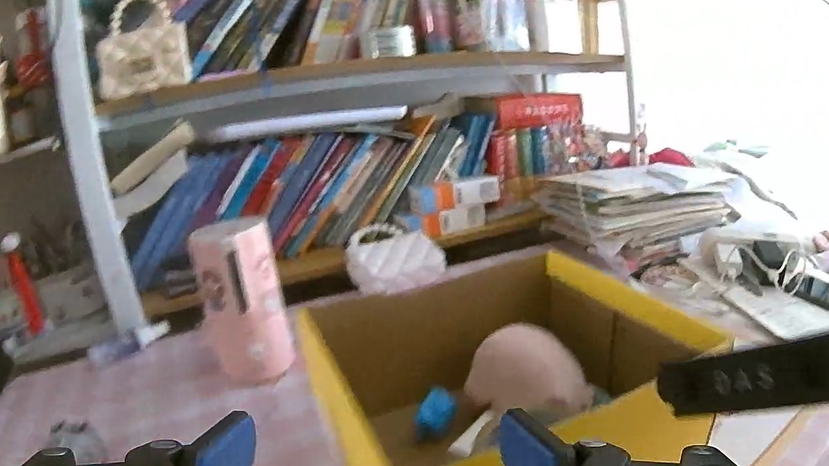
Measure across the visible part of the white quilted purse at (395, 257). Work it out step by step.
Real span ≈ 14.4 cm
Endpoints: (345, 260), (444, 256)
Span in the image = √((444 − 345)² + (260 − 256)²) = 99 px
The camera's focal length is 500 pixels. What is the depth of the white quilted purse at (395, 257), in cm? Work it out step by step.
Distance from the camera = focal length × real span ÷ span in the image = 500 × 14.4 ÷ 99 = 72.7 cm
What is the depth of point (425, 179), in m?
0.834
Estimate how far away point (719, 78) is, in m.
1.322
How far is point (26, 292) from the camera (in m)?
0.571
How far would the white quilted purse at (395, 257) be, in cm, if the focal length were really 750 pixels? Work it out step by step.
Distance from the camera = focal length × real span ÷ span in the image = 750 × 14.4 ÷ 99 = 109.1 cm
